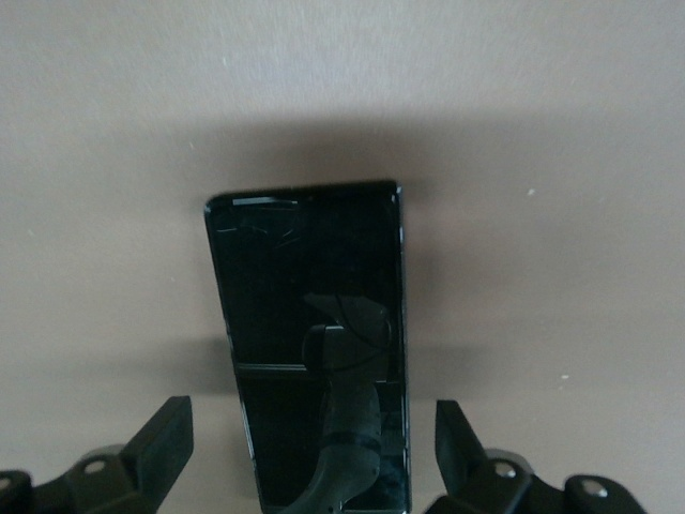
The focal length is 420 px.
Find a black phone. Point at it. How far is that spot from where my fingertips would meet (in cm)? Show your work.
Where the fingertips would meet: at (317, 409), depth ≈ 16.4 cm
Black phone: at (307, 257), depth ≈ 14.9 cm
Ahead = object depth - fingertip depth = 14.9 - 16.4 = -1.5 cm
Right of the fingertips ≈ -0.3 cm
Down from the fingertips ≈ -6.0 cm
Total distance = sqrt(ahead^2 + right^2 + down^2) = sqrt((-1.5)^2 + (-0.3)^2 + (-6.0)^2) = 6.2 cm
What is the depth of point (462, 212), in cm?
15.8
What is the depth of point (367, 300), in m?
0.15
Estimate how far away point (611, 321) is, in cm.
17.3
